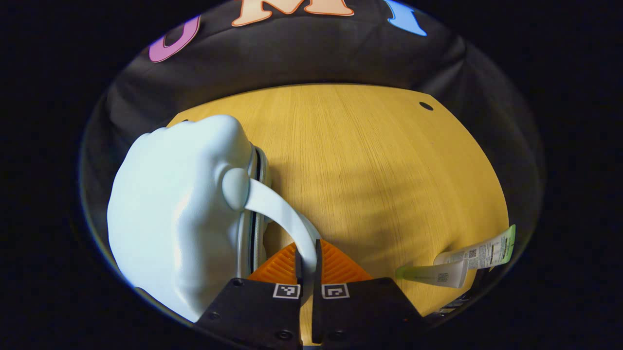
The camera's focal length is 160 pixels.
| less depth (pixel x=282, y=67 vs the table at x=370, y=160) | the table at x=370, y=160 |
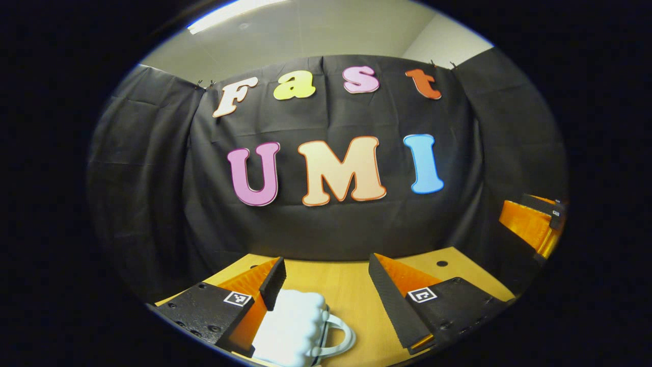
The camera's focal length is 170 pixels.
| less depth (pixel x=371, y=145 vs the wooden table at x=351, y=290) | the wooden table at x=351, y=290 |
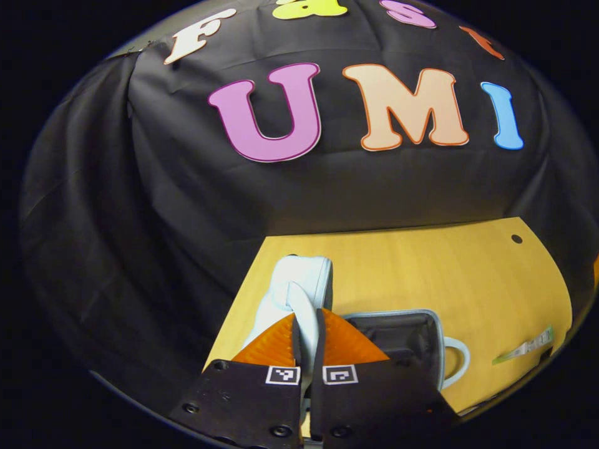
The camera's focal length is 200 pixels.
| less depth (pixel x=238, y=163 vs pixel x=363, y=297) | pixel x=363, y=297 |
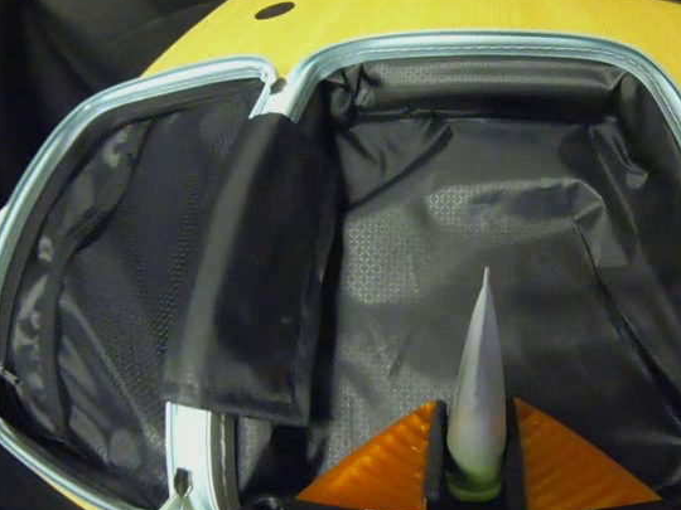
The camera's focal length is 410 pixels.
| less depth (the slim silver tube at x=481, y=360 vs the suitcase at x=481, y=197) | the slim silver tube |
